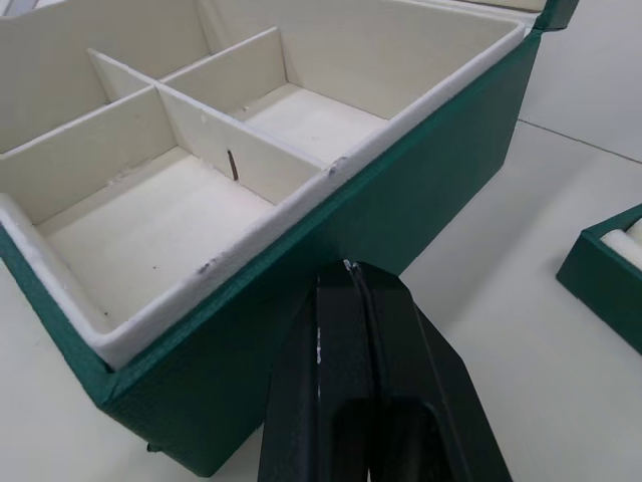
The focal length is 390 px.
- Which is nearest the camera out of the spot at pixel (279, 368) and the spot at pixel (37, 169)? Answer in a sentence.
- The spot at pixel (279, 368) is nearer the lens.
- Which one is closer to the lens, the spot at pixel (278, 147) or the spot at pixel (83, 239), in this image? Tell me briefly.
- Going with the spot at pixel (278, 147).
- Roughly how far is the spot at pixel (37, 169) from the spot at pixel (278, 147) in the actual scene? Tell me briefly.
- Roughly 0.110 metres.
- The spot at pixel (608, 367) to the spot at pixel (341, 96), how far? Tell me briefly.
- Best guess: 0.176 metres.
- camera to the spot at pixel (341, 96) distance pls
Tell me briefly.
- 0.222 metres or so.
- Estimate depth: the spot at pixel (358, 352). Tell me briefly.
- Depth: 0.061 metres.
- What's the distance between the spot at pixel (358, 352) and the spot at pixel (279, 368)? Tell me briefly.
- Close to 0.015 metres.
- What's the distance to the spot at pixel (608, 367) from the camera position? Tell me briefly.
- Maybe 0.114 metres.
